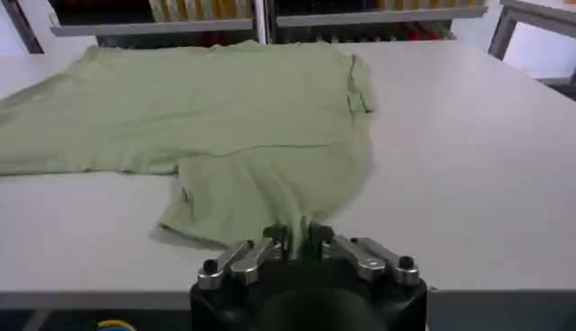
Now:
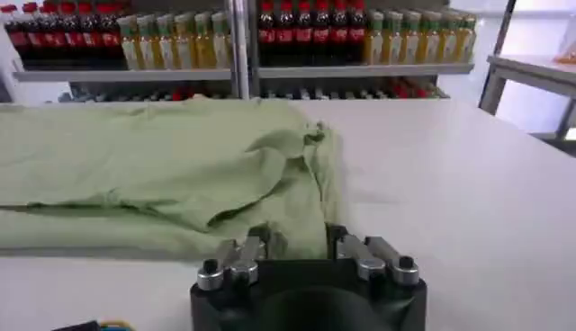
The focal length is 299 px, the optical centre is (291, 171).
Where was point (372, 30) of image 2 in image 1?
out of view
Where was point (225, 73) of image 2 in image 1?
[246, 23]
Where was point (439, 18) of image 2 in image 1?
out of view
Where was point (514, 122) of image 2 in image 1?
[524, 68]
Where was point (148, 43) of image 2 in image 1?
out of view
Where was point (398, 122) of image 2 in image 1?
[406, 61]
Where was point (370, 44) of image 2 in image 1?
out of view
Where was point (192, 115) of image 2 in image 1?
[238, 59]
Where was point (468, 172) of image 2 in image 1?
[455, 94]
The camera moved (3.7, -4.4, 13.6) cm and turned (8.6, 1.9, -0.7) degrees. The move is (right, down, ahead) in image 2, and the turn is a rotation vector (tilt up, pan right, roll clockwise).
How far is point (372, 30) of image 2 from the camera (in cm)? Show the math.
Same point in image 1: out of view, so can't triangulate
Depth ≈ 117.4 cm
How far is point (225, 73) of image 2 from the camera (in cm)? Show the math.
Same point in image 1: (246, 23)
Lens distortion: small
Without the rotation = (246, 23) rotated by (-8.6, -1.9, 0.7) degrees = (240, 74)
Parallax in x = 240 − 225 = 15 px
Pixels from centre = 240 − 291 = -51 px
Depth = (focal length × move right − pixels from centre × move ahead) ÷ parallax = (299 × 3.7 − (-51) × 13.6) ÷ 15 = (1106.3 − (-693.6)) ÷ 15 = 1799.9 ÷ 15 = 120.0 cm
